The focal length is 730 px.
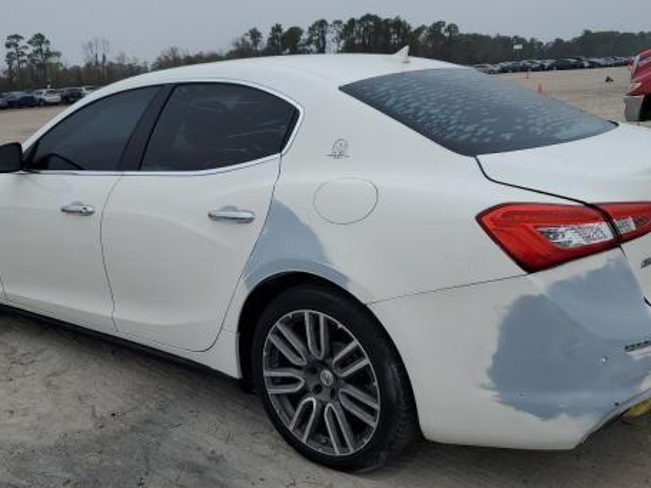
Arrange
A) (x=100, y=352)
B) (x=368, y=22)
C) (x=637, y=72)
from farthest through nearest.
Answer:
(x=368, y=22) → (x=637, y=72) → (x=100, y=352)

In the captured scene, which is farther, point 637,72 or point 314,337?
point 637,72

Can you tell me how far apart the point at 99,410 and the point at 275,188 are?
4.95ft

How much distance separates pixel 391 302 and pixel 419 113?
0.77m

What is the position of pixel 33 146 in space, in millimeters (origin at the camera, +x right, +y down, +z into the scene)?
(-1620, -540, 4029)

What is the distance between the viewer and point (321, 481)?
2.83 metres

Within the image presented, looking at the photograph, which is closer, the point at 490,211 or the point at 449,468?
the point at 490,211

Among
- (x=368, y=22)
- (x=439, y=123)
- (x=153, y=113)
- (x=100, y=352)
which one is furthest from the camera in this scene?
(x=368, y=22)

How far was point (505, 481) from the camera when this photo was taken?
111 inches

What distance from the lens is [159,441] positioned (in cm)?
319

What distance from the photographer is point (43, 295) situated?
3951 mm

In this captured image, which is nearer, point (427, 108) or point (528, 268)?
point (528, 268)

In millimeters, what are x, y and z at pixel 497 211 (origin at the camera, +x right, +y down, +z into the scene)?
(540, -104, 2320)

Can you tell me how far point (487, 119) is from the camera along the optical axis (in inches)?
113

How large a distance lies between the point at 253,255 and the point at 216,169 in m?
0.47

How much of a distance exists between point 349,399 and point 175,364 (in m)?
1.23

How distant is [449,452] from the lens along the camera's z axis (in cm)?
301

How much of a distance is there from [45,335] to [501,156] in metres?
3.17

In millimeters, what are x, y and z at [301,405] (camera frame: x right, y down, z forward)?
(-97, 641, 2897)

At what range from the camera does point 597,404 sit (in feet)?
7.57

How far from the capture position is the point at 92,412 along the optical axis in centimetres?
347

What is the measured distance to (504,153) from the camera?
8.45ft

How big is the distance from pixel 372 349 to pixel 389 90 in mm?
1062
